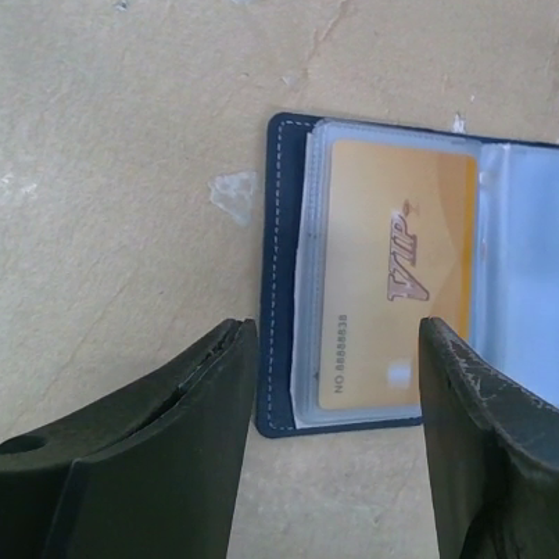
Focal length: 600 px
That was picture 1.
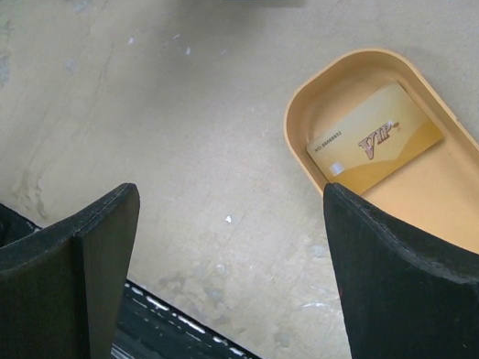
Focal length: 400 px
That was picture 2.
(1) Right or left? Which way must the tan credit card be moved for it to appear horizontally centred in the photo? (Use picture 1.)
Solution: Left.
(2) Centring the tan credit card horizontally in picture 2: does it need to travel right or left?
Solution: Left.
